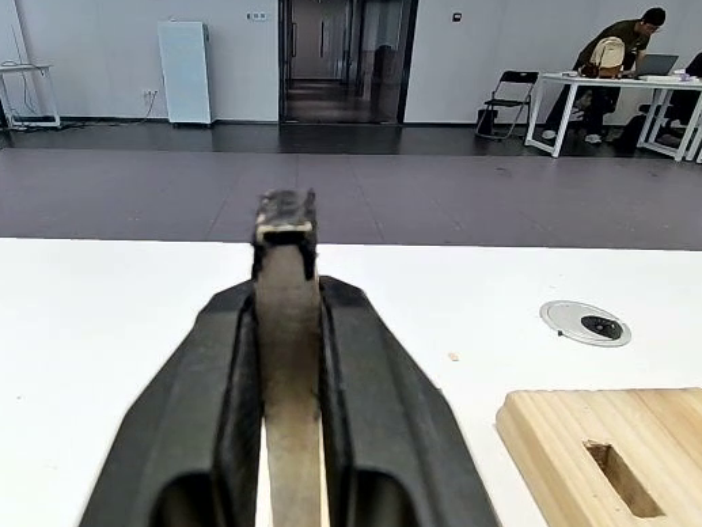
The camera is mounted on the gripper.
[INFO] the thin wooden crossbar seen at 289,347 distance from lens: 3.1 in
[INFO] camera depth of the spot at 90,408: 8.7 in
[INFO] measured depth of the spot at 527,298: 14.5 in
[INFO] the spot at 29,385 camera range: 9.1 in
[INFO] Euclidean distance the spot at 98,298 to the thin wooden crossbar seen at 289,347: 12.0 in
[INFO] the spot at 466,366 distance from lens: 11.3 in
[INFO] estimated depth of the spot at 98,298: 12.4 in
